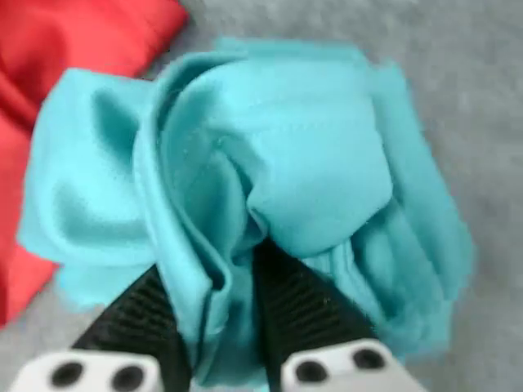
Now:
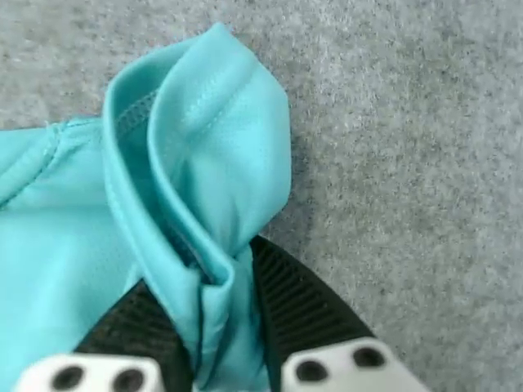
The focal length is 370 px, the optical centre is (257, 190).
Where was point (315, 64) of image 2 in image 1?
[380, 47]
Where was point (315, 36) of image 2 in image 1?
[380, 14]
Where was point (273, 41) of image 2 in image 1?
[333, 26]
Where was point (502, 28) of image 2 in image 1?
out of view
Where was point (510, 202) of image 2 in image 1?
out of view
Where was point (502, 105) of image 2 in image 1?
out of view
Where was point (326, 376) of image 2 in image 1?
on the gripper
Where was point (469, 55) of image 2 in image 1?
out of view
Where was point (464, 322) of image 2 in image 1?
out of view
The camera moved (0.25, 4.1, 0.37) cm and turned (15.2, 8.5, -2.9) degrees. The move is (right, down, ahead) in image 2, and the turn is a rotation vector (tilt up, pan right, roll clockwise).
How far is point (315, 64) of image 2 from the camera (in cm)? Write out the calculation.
Match in image 1: (380, 47)
Lens distortion: small
Corrected for the turn = (380, 47) rotated by (-15.2, -8.5, 2.9) degrees = (320, 159)
Disparity in y = 159 - 64 = 95 px
Pixels from centre = 159 - 190 = -31 px
Depth = (focal length · move down - pixels from centre · move ahead) / disparity = (370 · 4.1 - (-31) · 0.37) / 95 = (1517 - (-11.47)) / 95 = 1528.47 / 95 = 16.1 cm
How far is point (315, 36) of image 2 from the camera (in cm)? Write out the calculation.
Match in image 1: (380, 14)
Lens distortion: small
Corrected for the turn = (380, 14) rotated by (-15.2, -8.5, 2.9) degrees = (319, 132)
Disparity in y = 132 - 36 = 96 px
Pixels from centre = 132 - 190 = -58 px
Depth = (focal length · move down - pixels from centre · move ahead) / disparity = (370 · 4.1 - (-58) · 0.37) / 96 = (1517 - (-21.46)) / 96 = 1538.46 / 96 = 16.0 cm
